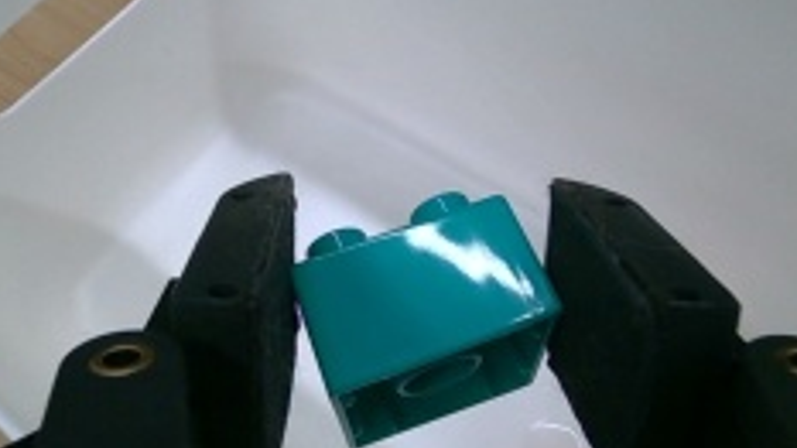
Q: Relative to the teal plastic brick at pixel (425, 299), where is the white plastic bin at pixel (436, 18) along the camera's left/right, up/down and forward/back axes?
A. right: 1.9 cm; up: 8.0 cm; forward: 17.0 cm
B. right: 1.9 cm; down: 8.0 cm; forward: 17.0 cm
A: A. right: 1.9 cm; up: 8.0 cm; forward: 17.0 cm
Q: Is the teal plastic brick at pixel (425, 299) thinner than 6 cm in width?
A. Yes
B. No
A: A. Yes
